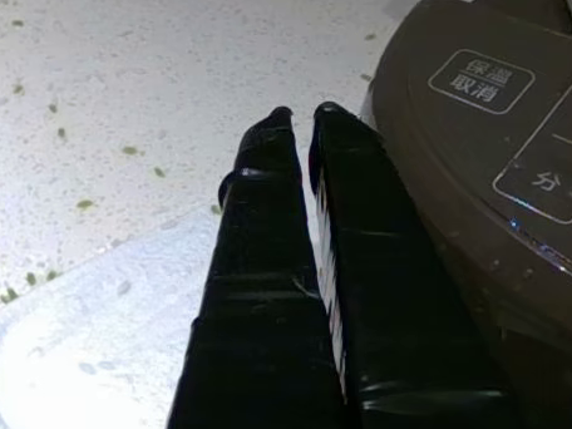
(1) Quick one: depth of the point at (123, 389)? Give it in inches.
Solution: 13.7 inches
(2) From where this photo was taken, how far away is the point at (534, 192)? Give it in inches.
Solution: 7.1 inches
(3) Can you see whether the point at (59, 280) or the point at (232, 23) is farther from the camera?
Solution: The point at (232, 23)
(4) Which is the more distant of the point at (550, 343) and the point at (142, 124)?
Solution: The point at (142, 124)
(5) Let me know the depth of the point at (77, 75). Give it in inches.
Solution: 20.2 inches
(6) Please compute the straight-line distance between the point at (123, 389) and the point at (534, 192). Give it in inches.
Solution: 8.8 inches
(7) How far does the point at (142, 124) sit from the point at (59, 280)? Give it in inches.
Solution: 5.0 inches
